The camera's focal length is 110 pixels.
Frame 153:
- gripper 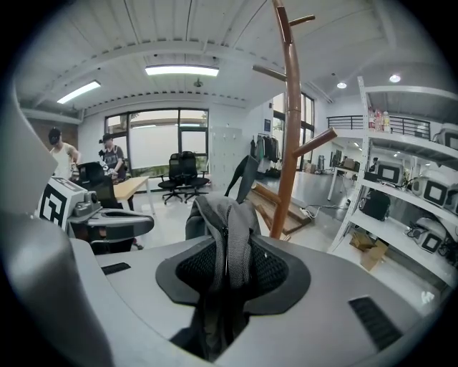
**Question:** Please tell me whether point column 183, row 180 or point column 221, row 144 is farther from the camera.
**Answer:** point column 221, row 144

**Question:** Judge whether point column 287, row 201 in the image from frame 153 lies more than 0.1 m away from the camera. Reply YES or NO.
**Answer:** YES

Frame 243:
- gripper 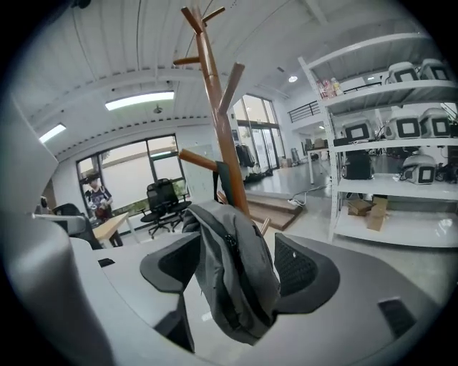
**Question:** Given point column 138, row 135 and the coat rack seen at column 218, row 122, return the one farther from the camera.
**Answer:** point column 138, row 135

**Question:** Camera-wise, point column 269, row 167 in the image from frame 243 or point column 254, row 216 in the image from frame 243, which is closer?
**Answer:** point column 254, row 216 in the image from frame 243

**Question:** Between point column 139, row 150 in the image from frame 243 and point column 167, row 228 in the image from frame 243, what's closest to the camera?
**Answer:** point column 167, row 228 in the image from frame 243

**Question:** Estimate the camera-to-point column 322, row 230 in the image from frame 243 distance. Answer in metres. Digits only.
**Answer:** 1.09

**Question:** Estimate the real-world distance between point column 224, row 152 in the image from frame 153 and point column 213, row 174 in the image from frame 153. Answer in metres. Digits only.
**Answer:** 0.73

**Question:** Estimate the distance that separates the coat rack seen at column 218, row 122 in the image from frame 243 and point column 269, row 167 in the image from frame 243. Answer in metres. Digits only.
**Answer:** 5.61

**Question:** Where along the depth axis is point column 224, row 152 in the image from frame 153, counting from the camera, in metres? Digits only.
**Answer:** 3.01

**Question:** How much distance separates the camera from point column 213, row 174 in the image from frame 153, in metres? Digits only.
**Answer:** 3.06

